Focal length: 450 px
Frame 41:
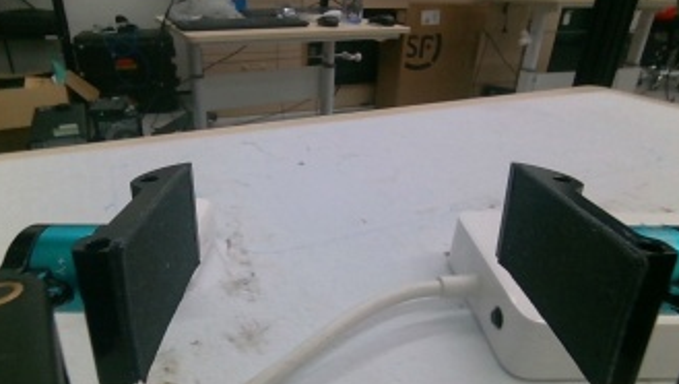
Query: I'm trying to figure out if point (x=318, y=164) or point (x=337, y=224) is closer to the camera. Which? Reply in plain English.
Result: Comparing how far point (x=318, y=164) and point (x=337, y=224) are from the camera, the nearer is point (x=337, y=224).
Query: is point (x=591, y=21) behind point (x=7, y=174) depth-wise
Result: Yes.
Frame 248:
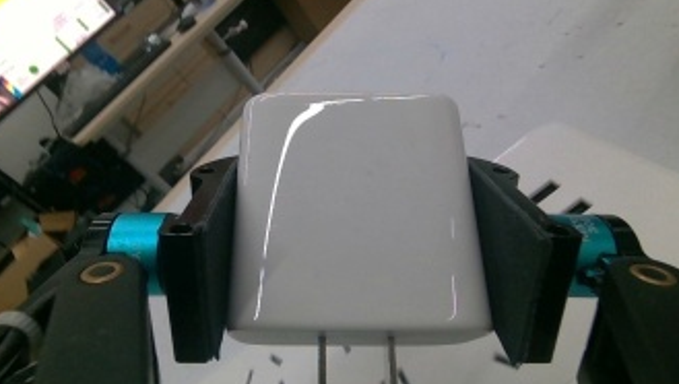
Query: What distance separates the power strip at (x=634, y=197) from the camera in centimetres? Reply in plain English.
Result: The power strip at (x=634, y=197) sits 14.5 cm from the camera.
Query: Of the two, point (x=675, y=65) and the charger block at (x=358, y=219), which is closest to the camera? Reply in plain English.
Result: Weighing point (x=675, y=65) against the charger block at (x=358, y=219) for camera distance, the nearer is the charger block at (x=358, y=219).
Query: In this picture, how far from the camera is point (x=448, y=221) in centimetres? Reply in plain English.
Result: Seen from the camera, point (x=448, y=221) lies at a depth of 8.3 cm.
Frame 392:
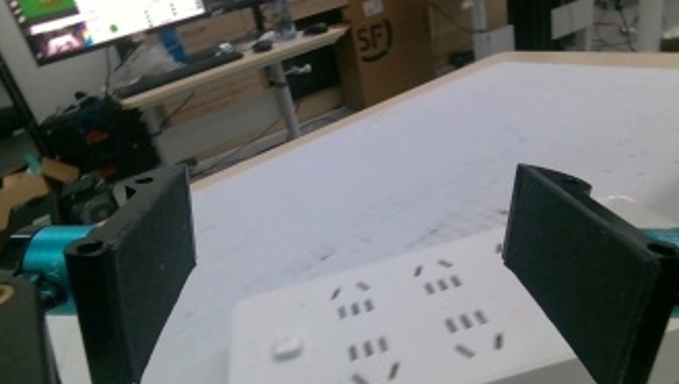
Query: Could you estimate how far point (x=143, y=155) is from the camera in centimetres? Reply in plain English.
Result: The camera's distance to point (x=143, y=155) comes out to 257.1 cm.
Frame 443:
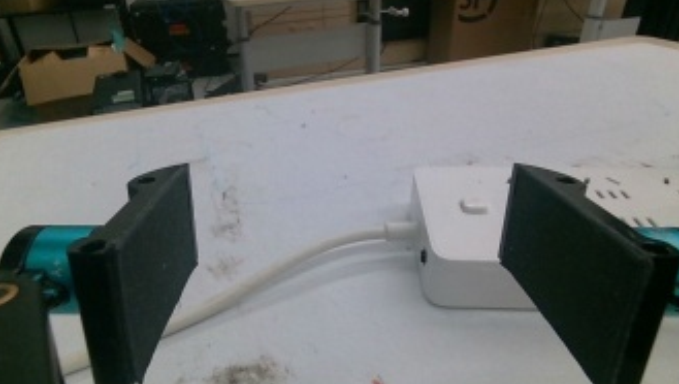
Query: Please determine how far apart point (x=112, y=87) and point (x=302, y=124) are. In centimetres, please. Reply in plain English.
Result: A straight line from point (x=112, y=87) to point (x=302, y=124) would be 139.0 cm long.
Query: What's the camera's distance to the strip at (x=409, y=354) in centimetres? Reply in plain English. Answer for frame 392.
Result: In camera coordinates, the strip at (x=409, y=354) has a depth of 18.1 cm.
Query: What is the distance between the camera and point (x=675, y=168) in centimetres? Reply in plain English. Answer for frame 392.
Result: The camera depth at point (x=675, y=168) is 31.1 cm.
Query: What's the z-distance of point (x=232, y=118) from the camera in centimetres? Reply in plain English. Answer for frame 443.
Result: Judging by eye, point (x=232, y=118) is 42.3 cm from the camera.
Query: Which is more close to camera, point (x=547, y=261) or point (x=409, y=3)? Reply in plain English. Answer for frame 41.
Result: Between point (x=547, y=261) and point (x=409, y=3), the one more in the foreground is point (x=547, y=261).
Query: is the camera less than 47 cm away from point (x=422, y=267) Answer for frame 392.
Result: Yes.
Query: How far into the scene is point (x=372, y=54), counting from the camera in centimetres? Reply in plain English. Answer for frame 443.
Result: Seen from the camera, point (x=372, y=54) lies at a depth of 201.4 cm.
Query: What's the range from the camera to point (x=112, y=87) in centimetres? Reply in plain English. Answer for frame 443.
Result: Measured from the camera, point (x=112, y=87) is 152.4 cm away.
